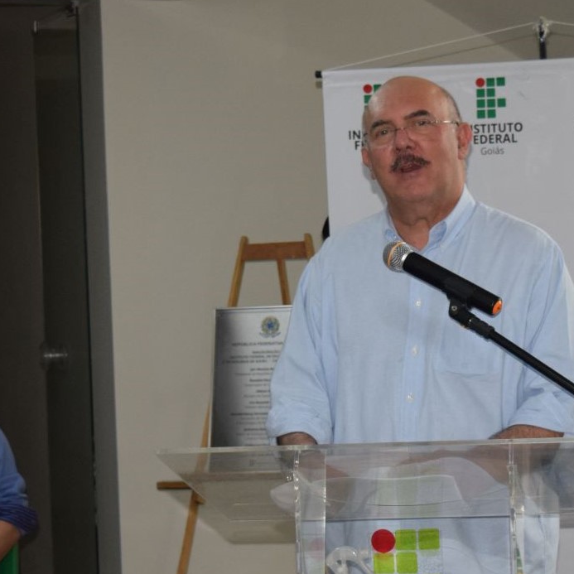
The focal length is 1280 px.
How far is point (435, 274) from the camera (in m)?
2.12
